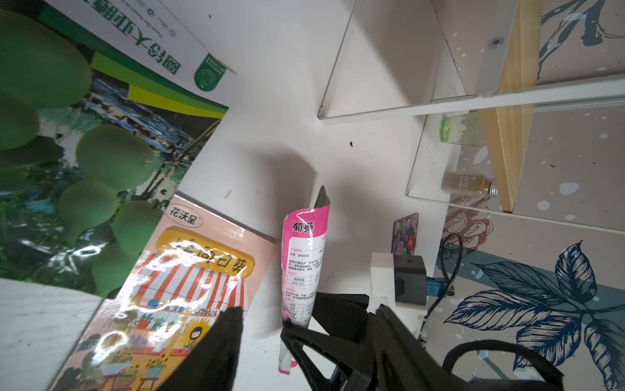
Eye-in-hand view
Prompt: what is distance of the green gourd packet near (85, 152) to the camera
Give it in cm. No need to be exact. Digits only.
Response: 13

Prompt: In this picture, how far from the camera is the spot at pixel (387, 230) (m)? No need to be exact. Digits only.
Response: 0.41

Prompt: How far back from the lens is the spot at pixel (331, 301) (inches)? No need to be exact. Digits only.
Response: 9

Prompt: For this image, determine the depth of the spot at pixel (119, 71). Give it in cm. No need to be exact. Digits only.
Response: 14

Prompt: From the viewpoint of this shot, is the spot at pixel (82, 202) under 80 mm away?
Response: no

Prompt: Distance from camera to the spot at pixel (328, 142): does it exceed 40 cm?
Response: no

